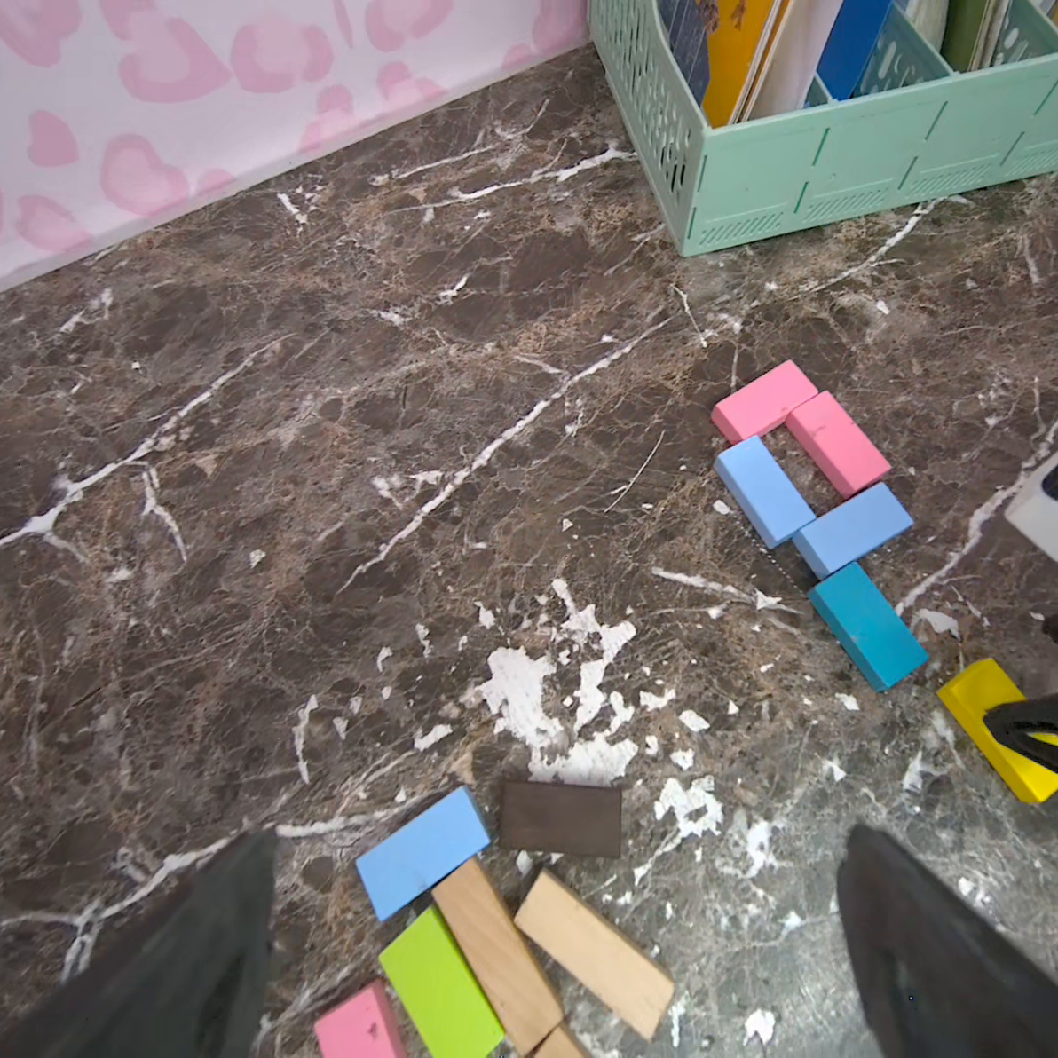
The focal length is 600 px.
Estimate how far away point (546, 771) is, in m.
0.316
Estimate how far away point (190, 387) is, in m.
0.412
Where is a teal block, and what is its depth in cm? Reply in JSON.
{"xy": [851, 604], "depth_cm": 33.0}
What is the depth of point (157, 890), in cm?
30.1
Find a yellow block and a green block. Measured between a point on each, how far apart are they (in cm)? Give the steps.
Yellow block: pixel (981, 686), depth ≈ 31.6 cm
Green block: pixel (425, 967), depth ≈ 27.3 cm
Gap across the image ≈ 30.6 cm
Depth gap = 31.6 − 27.3 = 4.3 cm
Total distance = √(gap across the image² + depth gap²) = √(30.6² + 4.3²) = 30.9 cm
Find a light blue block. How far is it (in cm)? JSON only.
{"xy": [443, 838], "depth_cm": 29.2}
